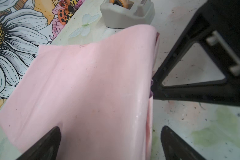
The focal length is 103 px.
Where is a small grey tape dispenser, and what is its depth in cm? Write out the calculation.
Pixel: (127, 12)
Opposite edges: (101, 13), (153, 4)
Size in the image = √((153 − 101)² + (13 − 4)²) = 53 px
Physical size ≈ 11.7 cm
Distance = focal length × physical size / size in the image = 103 × 11.7 / 53 = 22.7 cm
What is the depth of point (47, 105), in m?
0.128
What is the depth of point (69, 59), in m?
0.158
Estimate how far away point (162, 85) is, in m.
0.108
